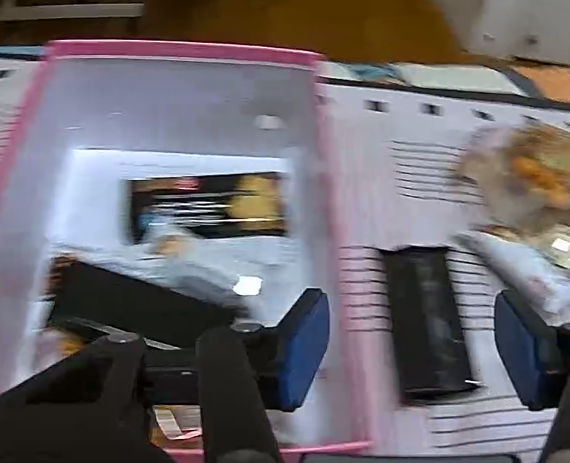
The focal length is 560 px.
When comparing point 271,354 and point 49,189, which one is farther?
point 49,189

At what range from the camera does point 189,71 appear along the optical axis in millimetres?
393

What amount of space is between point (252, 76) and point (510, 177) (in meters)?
0.210

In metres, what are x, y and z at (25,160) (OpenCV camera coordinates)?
(-0.172, -0.041, 0.342)

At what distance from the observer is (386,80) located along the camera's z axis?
1.868ft

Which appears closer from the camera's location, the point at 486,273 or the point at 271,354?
the point at 271,354

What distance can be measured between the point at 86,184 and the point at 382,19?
1.207m

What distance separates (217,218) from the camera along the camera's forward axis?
40.2cm

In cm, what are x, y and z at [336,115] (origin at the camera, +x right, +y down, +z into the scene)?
(4.6, -10.5, 50.3)

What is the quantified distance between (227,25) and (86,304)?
3.758ft

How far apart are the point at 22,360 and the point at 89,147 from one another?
0.624ft

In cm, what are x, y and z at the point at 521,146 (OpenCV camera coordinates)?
(18.2, -6.5, 40.7)

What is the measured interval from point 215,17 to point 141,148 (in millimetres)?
999

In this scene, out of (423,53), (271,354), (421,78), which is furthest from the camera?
(423,53)

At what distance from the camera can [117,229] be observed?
1.327 ft

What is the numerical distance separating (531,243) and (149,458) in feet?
1.258

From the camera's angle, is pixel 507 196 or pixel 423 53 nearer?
pixel 507 196

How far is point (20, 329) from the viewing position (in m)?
0.335

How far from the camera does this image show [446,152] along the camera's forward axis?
48.6cm

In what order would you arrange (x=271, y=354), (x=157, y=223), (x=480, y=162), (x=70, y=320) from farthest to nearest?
(x=480, y=162) > (x=157, y=223) > (x=70, y=320) > (x=271, y=354)

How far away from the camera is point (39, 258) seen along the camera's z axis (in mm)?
375

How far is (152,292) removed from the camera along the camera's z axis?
1.085 feet

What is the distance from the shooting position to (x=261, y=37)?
1.314 metres
